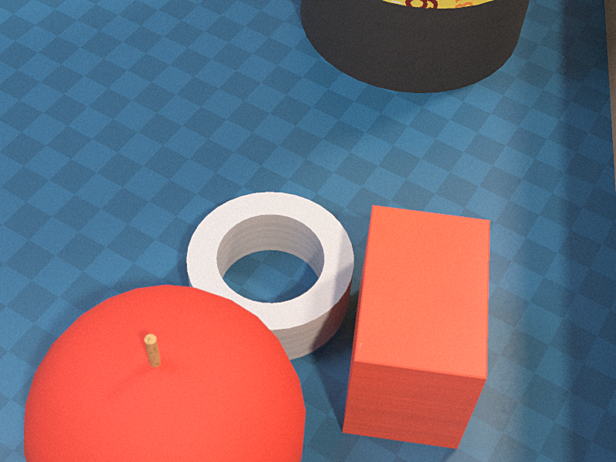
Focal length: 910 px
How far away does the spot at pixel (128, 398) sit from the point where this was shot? Around 19.5 centimeters.
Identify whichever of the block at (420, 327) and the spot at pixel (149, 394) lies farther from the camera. The block at (420, 327).
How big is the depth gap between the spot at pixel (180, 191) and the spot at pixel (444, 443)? Around 5.3 centimeters.
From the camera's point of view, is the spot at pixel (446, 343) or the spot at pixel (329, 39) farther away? The spot at pixel (329, 39).
